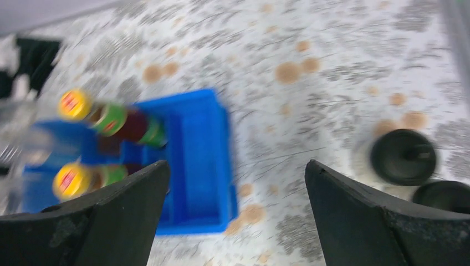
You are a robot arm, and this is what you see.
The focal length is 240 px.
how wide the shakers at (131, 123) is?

4.4 cm

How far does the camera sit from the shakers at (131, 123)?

32.1 cm

